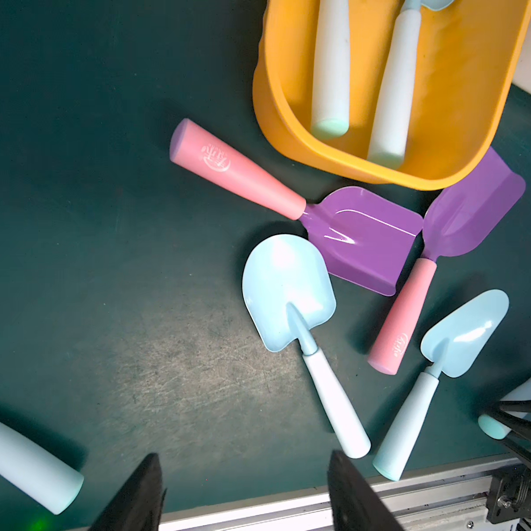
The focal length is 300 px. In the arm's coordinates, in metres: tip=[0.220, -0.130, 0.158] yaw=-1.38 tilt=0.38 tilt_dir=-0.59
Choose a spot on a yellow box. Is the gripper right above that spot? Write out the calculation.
Yellow box: pixel (473, 36)
Going straight down, the gripper lands at: (196, 309)
Gap right in the picture ≈ 0.199 m
Gap up in the picture ≈ 0.184 m
Picture right, in the arm's axes = (cos(yaw), sin(yaw)) = (cos(-1.38), sin(-1.38)) = (0.190, -0.982)
Picture up, in the arm's axes = (-sin(yaw), cos(yaw)) = (0.982, 0.190)
Move = gap right × picture right + gap up × picture up = 0.199 × (0.190, -0.982) + 0.184 × (0.982, 0.190) = (0.218, -0.160) m
Goal = tip + move = (0.220, -0.130) + (0.218, -0.160) = (0.438, -0.290) m
Distance to move = √(0.218² + (-0.160)²) = 0.270 m
Lined up (within 0.02 m)? 0.270 ≥ 0.02, so no
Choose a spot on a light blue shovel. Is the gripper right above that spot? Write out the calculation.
Light blue shovel: pixel (287, 290)
Going straight down, the gripper lands at: (196, 309)
Gap right in the picture ≈ 0.072 m
Gap up in the picture ≈ 0.012 m
Picture right, in the arm's axes = (cos(yaw), sin(yaw)) = (cos(-1.38), sin(-1.38)) = (0.190, -0.982)
Picture up, in the arm's axes = (-sin(yaw), cos(yaw)) = (0.982, 0.190)
Move = gap right × picture right + gap up × picture up = 0.072 × (0.190, -0.982) + 0.012 × (0.982, 0.190) = (0.025, -0.068) m
Goal = tip + move = (0.220, -0.130) + (0.025, -0.068) = (0.245, -0.198) m
Distance to move = √(0.025² + (-0.068)²) = 0.072 m
Lined up (within 0.02 m)? 0.072 ≥ 0.02, so no
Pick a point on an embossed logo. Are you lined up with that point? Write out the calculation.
Embossed logo: pixel (216, 159)
Going straight down, the gripper lands at: (196, 309)
Gap right in the picture ≈ 0.014 m
Gap up in the picture ≈ 0.100 m
Picture right, in the arm's axes = (cos(yaw), sin(yaw)) = (cos(-1.38), sin(-1.38)) = (0.190, -0.982)
Picture up, in the arm's axes = (-sin(yaw), cos(yaw)) = (0.982, 0.190)
Move = gap right × picture right + gap up × picture up = 0.014 × (0.190, -0.982) + 0.100 × (0.982, 0.190) = (0.101, 0.005) m
Goal = tip + move = (0.220, -0.130) + (0.101, 0.005) = (0.321, -0.125) m
Distance to move = √(0.101² + 0.005²) = 0.101 m
Lined up (within 0.02 m)? 0.101 ≥ 0.02, so no
